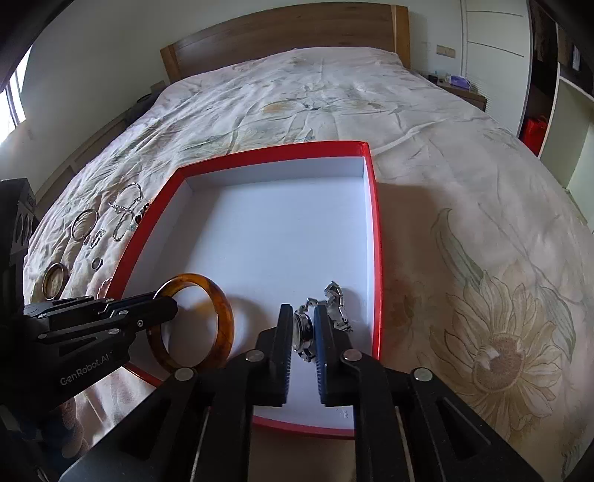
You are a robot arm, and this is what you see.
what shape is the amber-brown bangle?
a round ring
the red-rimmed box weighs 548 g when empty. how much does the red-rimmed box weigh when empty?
548 g
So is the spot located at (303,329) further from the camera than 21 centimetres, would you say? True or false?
False
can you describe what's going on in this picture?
black grippers hold an amber-brown bangle and a silvery piece of jewelry over a red-rimmed white box on a floral bedspread, with more ring-shaped items lying to the left.
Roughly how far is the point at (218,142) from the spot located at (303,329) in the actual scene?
Close to 33.7 centimetres.
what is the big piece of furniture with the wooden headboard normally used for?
it's used for sleeping or resting on.
